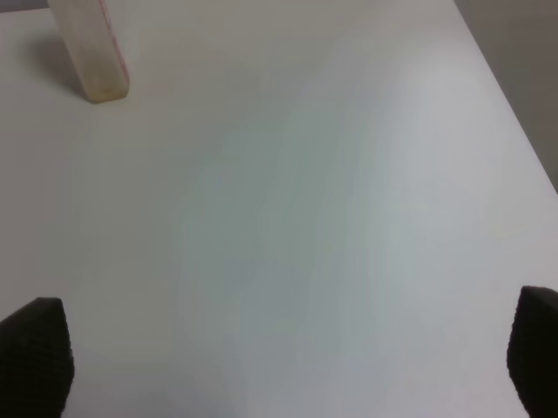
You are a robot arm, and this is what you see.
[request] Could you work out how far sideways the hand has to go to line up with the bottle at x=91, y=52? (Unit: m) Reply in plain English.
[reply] Measured sideways from the fingers, the position of the bottle at x=91, y=52 is 0.153 m left.
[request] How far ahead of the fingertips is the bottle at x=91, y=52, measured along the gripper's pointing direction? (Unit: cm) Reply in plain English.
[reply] The forward distance from the fingertips along the tool axis to the bottle at x=91, y=52 is 38.1 cm.
